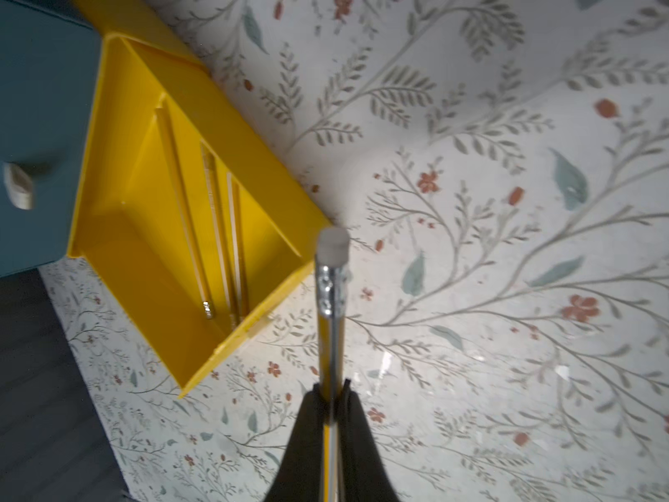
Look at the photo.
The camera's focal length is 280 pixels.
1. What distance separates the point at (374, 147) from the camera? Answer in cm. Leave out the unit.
18.3
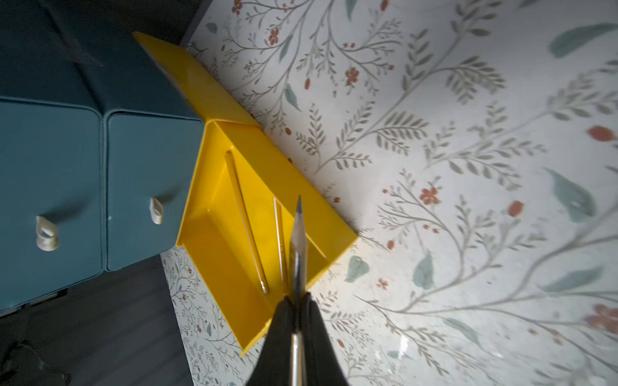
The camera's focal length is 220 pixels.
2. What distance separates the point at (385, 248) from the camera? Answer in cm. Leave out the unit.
19.4
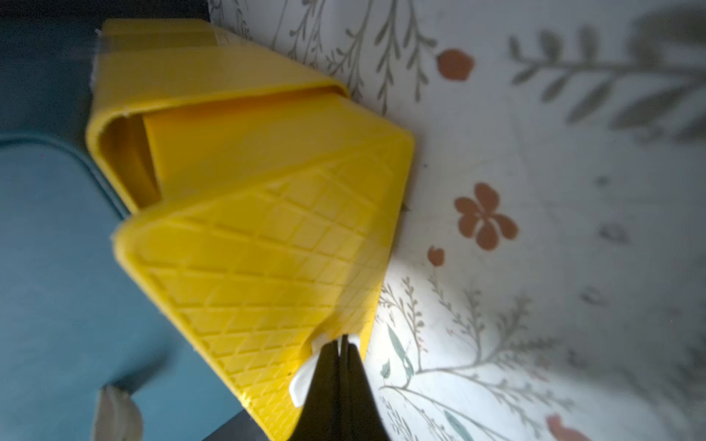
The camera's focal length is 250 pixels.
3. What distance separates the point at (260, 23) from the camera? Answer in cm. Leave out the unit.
13.9
